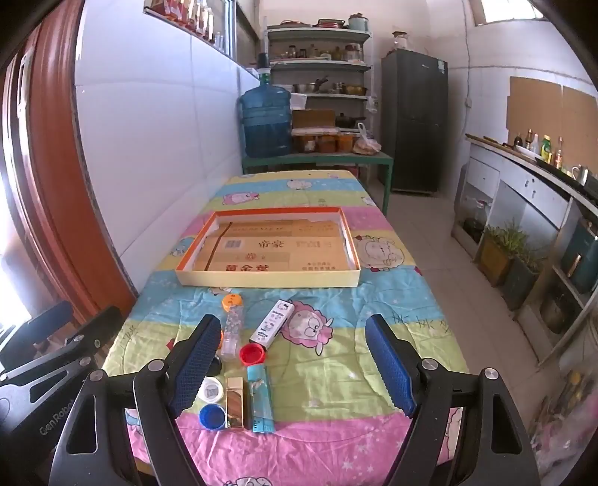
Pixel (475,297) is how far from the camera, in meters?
Measured from the camera, pixel (475,297) is 0.944 m away.
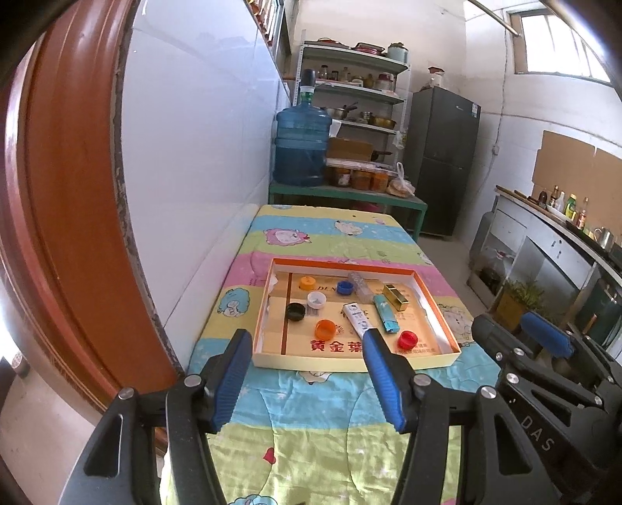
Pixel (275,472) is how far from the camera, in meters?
Measured from the camera, pixel (275,472) is 0.176 m away.
